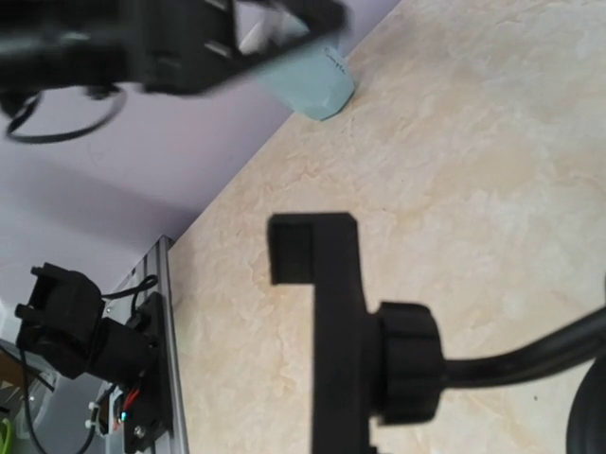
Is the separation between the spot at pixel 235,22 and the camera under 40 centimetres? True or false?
true
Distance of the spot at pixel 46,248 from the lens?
I'd estimate 64.4 centimetres.
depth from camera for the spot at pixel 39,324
It's about 39.6 centimetres away.
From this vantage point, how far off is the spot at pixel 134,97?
Roughly 56.9 centimetres from the viewpoint.
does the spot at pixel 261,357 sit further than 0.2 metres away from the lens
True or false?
true
